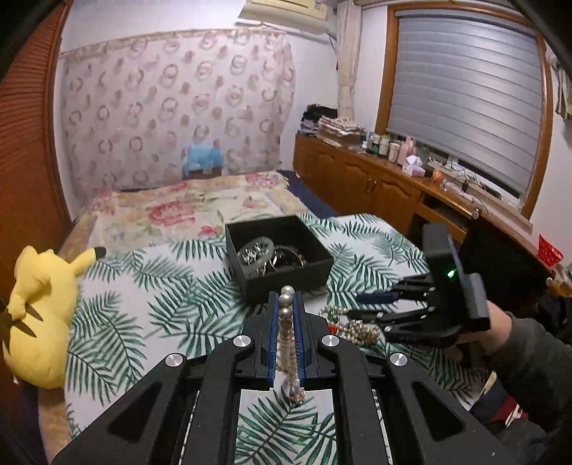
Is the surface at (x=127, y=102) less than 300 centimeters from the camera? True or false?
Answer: true
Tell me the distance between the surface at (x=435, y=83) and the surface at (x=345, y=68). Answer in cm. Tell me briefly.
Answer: A string stretched from the surface at (x=435, y=83) to the surface at (x=345, y=68) would measure 92 centimeters.
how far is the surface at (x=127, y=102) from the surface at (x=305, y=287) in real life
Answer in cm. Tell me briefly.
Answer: Taking depth into account, the surface at (x=305, y=287) and the surface at (x=127, y=102) are 209 centimeters apart.
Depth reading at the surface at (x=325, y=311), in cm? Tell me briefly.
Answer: The camera is separated from the surface at (x=325, y=311) by 29 centimeters.
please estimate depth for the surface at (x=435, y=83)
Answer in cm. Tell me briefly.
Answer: From where the picture was taken, the surface at (x=435, y=83) is about 109 centimeters away.
